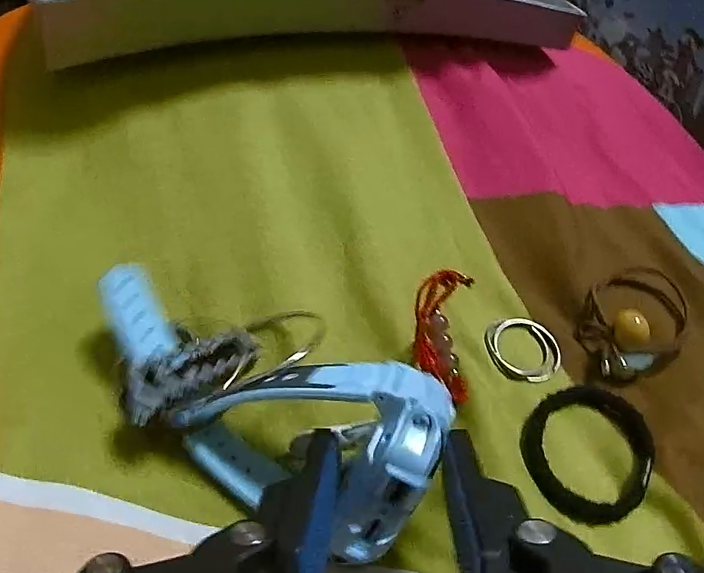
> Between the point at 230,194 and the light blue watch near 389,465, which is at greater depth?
Of the point at 230,194 and the light blue watch near 389,465, the camera is farther from the point at 230,194.
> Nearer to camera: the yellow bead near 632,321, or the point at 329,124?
Comparing how far the yellow bead near 632,321 and the point at 329,124 are from the camera, the nearer is the yellow bead near 632,321.
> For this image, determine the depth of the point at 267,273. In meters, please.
From the lens, the point at 267,273 is about 0.171 m away.
